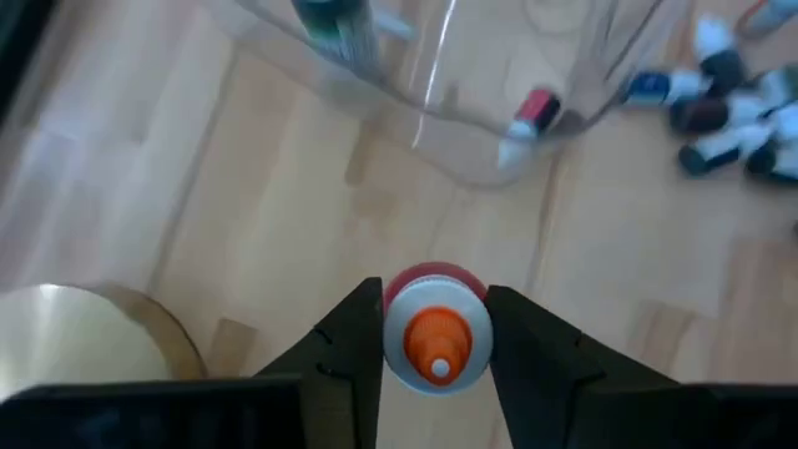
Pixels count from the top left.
- how wide would u say the orange cap is
Tell me briefly.
- roughly 1.5cm
- depth of the orange cap
Tell me briefly.
- Close to 8.8cm.
